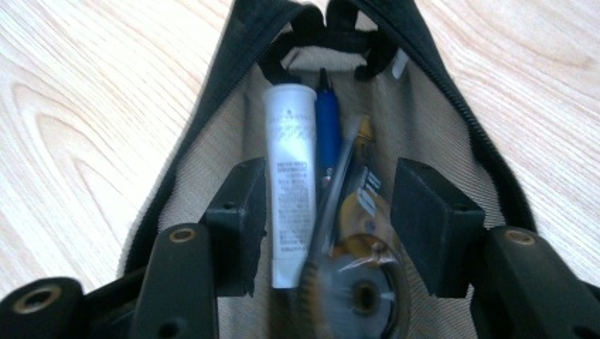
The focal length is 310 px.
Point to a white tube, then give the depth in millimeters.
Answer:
(289, 175), 135 millimeters

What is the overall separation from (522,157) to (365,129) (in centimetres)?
7.8

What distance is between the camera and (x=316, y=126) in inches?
5.97

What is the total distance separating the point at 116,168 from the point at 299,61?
0.373ft

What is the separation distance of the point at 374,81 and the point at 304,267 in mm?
102

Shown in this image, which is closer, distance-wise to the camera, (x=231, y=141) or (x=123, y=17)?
(x=231, y=141)

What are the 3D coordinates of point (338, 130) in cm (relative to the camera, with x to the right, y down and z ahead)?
(1.9, -1.9, 15.2)

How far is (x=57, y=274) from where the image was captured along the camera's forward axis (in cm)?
15.4

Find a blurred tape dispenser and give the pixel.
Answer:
(361, 283)

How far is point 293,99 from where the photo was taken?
5.55 inches

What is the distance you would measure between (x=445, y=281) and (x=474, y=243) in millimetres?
11

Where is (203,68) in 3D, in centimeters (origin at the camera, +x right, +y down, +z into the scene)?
(-5.5, -5.8, 17.6)

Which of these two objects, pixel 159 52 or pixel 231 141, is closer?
pixel 231 141

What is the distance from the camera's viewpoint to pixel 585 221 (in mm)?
141

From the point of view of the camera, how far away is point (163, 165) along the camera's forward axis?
6.46 inches

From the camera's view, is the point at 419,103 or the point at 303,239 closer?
the point at 303,239

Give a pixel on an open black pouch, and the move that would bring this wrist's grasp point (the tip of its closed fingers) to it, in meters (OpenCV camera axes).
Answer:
(214, 106), offset (-0.035, -0.026, -0.016)

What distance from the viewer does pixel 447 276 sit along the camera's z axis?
0.235 ft

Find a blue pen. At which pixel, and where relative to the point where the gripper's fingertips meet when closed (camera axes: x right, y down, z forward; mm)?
(326, 127), offset (4, -27, 38)

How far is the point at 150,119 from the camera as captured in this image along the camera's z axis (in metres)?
0.17

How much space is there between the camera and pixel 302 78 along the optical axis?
0.16m
